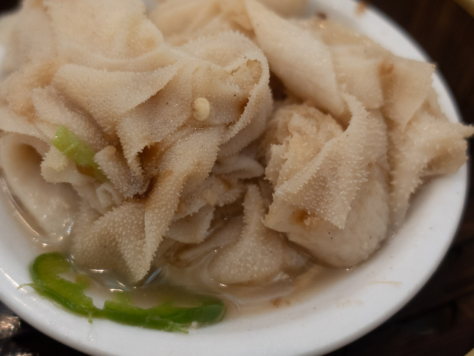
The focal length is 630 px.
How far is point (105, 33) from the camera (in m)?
0.16
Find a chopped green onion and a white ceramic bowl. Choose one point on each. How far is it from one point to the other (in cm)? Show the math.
Chopped green onion: at (120, 302), depth: about 15.3 cm
White ceramic bowl: at (235, 332), depth: about 14.0 cm
Gap across the image: about 2.8 cm
Depth gap = 15.3 - 14.0 = 1.3 cm
Straight-line distance = sqrt(gap across the image^2 + depth gap^2) = sqrt(2.8^2 + 1.3^2) = 3.1 cm
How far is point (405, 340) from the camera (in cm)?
17.2
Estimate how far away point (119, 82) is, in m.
0.15
